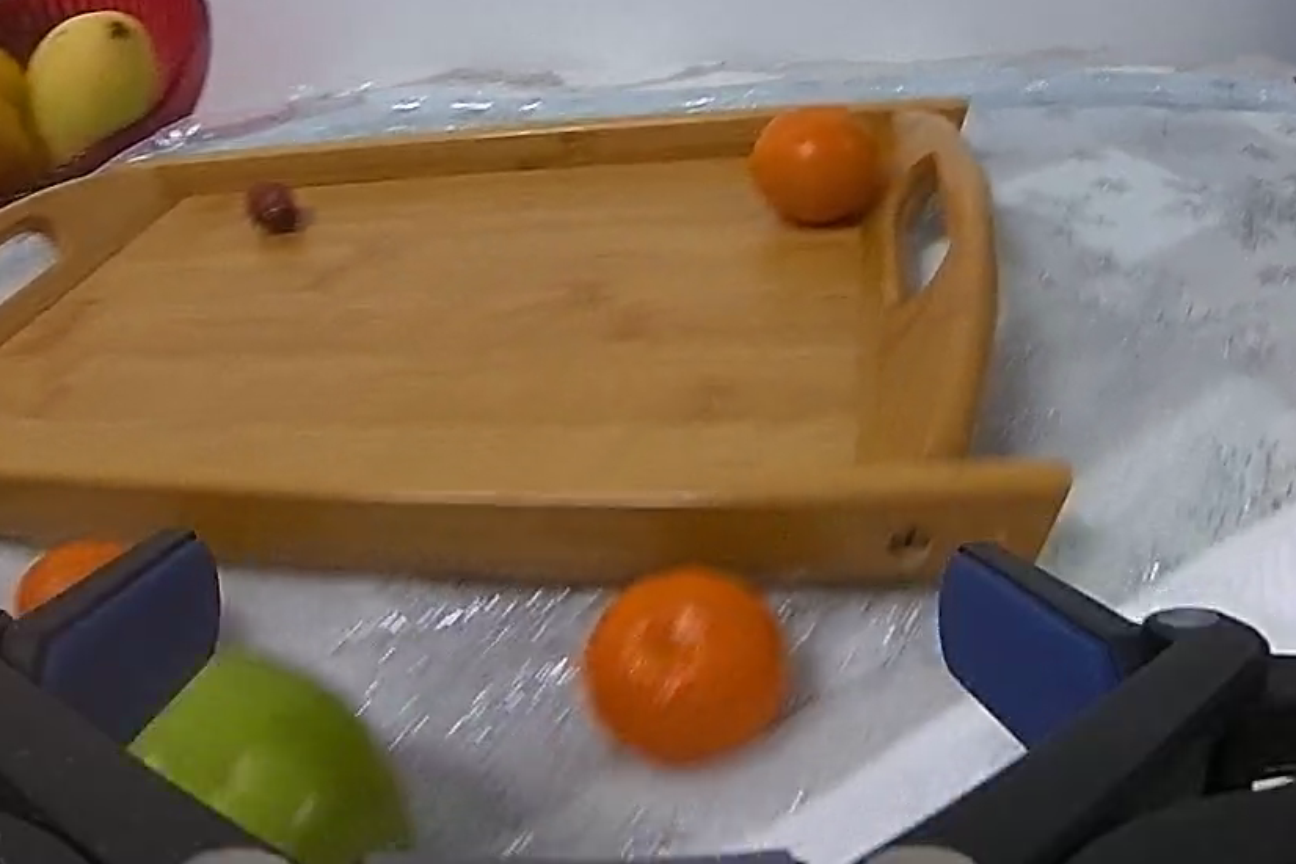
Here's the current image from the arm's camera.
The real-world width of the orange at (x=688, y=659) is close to 3.6 cm.
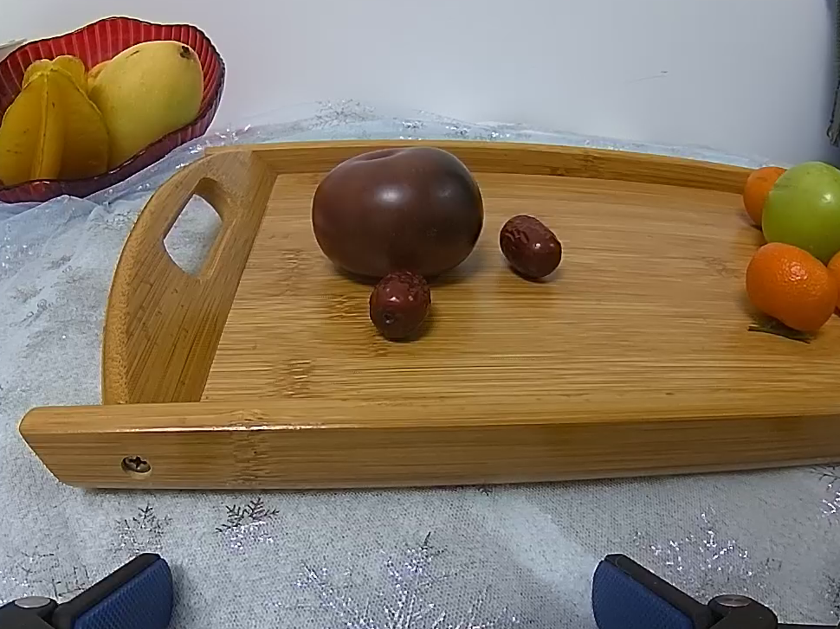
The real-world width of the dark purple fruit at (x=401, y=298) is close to 2.0 cm.
